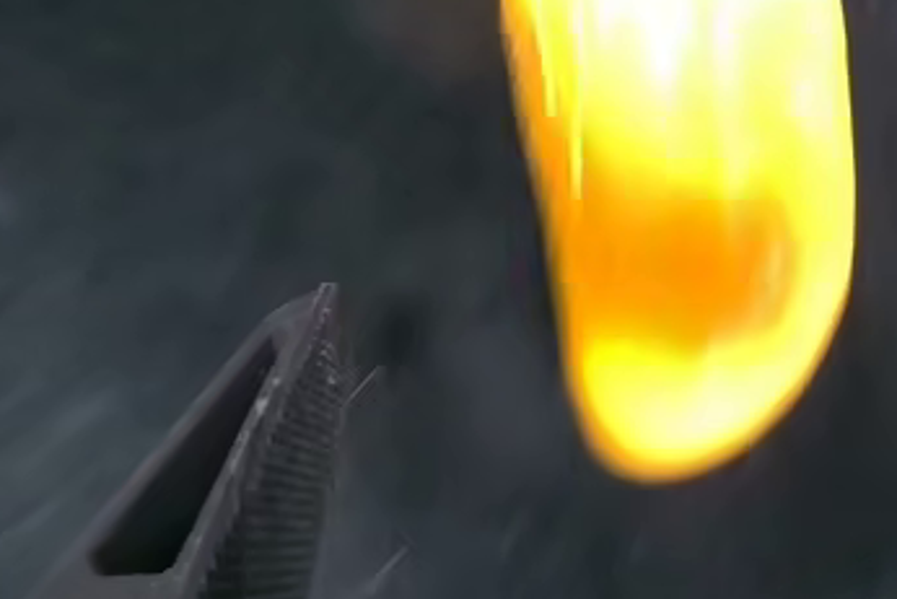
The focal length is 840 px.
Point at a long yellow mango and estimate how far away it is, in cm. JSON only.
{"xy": [672, 1], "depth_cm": 13.4}
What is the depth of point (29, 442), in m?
0.139
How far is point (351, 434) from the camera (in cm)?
16.0
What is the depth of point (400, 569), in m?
0.167
